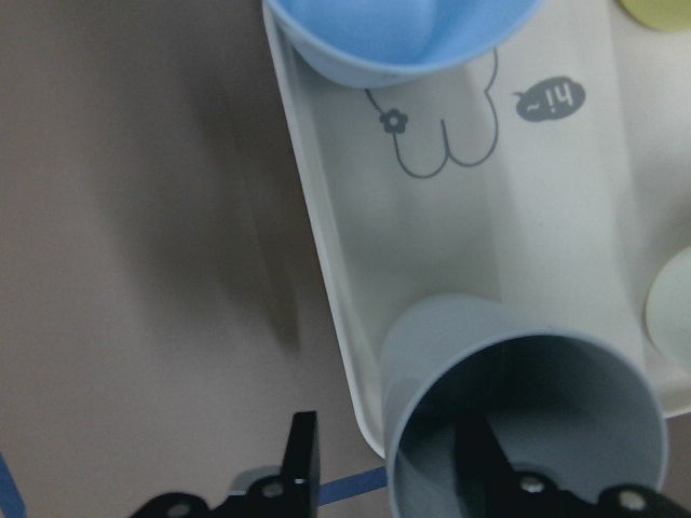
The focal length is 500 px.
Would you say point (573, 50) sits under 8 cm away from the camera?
Nope

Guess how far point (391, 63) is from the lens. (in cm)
Looks like 18.8 cm.

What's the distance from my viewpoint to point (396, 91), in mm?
I'd estimate 191 mm.

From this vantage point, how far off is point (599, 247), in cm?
Estimated at 20.8 cm.

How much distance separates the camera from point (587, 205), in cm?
20.5 cm or so.

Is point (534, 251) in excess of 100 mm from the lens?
Yep

